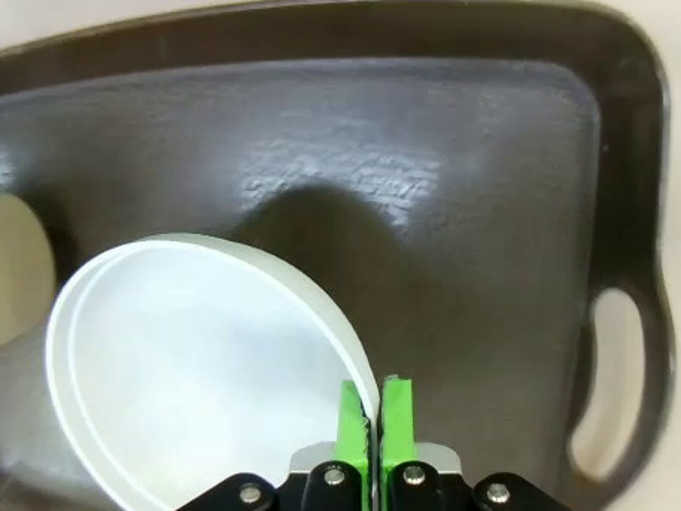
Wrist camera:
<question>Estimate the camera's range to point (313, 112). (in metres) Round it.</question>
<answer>0.20 metres, roughly.</answer>
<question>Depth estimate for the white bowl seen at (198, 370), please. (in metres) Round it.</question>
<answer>0.18 metres.</answer>
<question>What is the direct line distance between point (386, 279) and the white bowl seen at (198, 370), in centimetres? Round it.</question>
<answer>About 8 centimetres apart.</answer>
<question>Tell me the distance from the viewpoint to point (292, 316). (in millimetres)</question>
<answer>Close to 157 millimetres.</answer>
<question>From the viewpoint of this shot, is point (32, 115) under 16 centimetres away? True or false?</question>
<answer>false</answer>
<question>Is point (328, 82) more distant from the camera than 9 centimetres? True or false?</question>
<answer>true</answer>
